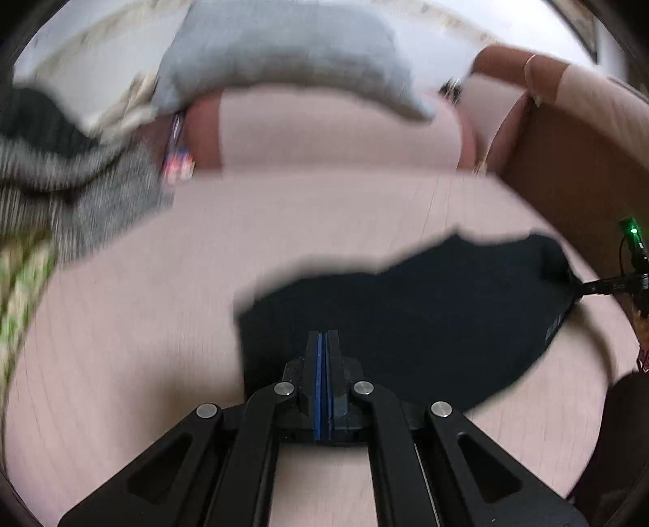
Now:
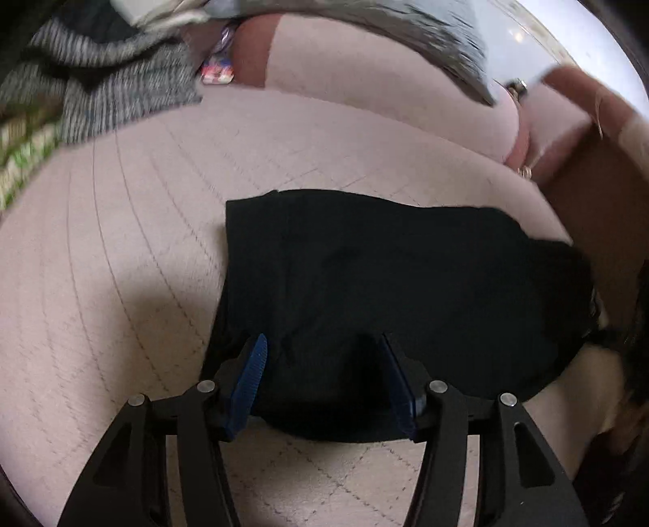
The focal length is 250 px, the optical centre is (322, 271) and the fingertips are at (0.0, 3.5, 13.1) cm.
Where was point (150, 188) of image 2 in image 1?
[159, 297]
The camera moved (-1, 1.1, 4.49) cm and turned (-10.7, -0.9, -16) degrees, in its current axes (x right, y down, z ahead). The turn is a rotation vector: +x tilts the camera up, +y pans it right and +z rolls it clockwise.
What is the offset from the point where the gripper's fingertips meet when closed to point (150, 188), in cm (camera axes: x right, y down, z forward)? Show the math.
Match in image 1: (159, 297)
Lens distortion: too large to triangulate
Depth ≈ 17.2 cm
Right of the camera ≈ -15.1 cm
Down from the camera ≈ -7.3 cm
From the fingertips = (right, down, depth) - fingertips = (-15.1, -7.3, 17.2) - (0.0, 3.5, 13.1) = (-15.1, -10.8, 4.1) cm
Between the fingers? no
